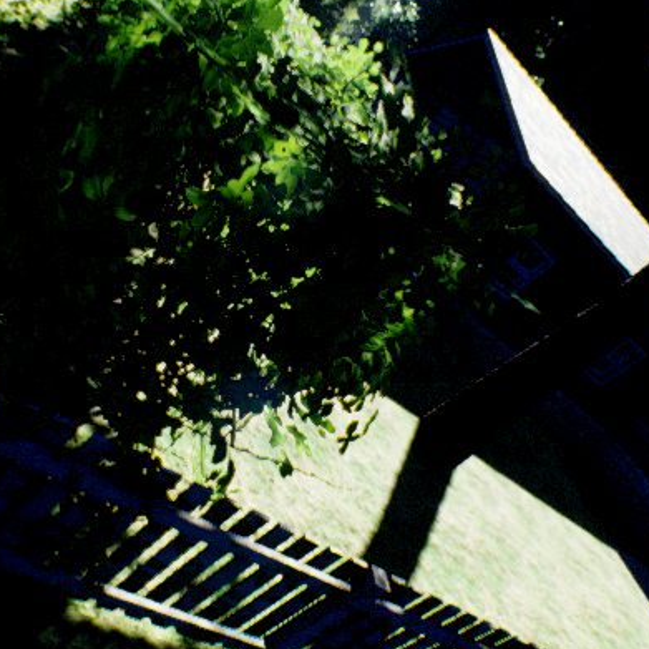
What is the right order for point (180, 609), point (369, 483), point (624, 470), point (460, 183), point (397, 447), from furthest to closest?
point (624, 470), point (460, 183), point (397, 447), point (369, 483), point (180, 609)

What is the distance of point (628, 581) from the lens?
12.4 metres

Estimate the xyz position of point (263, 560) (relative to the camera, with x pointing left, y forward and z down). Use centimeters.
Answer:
(37, 310, 132)

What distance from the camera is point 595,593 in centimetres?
1035

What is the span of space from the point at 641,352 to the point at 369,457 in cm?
1275

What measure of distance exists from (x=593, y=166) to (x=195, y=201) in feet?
60.6

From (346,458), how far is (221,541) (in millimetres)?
4002

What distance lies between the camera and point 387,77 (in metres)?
39.1

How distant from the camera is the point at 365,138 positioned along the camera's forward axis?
136 inches

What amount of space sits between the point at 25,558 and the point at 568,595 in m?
9.00

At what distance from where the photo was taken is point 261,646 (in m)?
3.69

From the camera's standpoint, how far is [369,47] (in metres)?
30.5

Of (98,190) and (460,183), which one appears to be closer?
(98,190)

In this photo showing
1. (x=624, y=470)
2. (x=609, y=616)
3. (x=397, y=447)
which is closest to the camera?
(x=397, y=447)

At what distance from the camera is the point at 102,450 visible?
247cm

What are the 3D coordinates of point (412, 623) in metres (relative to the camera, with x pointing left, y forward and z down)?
(-0.55, 3.77, 1.96)

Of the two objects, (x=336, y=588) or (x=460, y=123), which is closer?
(x=336, y=588)

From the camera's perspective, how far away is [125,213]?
6.08 ft

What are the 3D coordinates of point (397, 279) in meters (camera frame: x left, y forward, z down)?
(-0.28, 2.19, -0.19)

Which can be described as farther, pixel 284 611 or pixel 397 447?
pixel 397 447

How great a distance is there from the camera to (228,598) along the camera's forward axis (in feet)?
11.1

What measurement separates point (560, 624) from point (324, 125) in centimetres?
872

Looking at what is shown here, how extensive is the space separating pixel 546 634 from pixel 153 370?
7684mm
